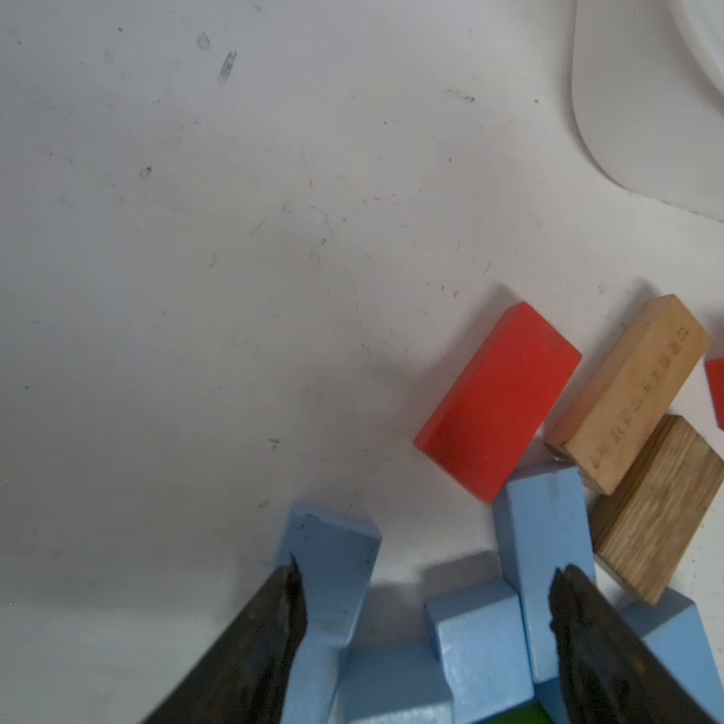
Tell the distance of the fingers tips to the blue building block at (391, 689).
=> 52 millimetres
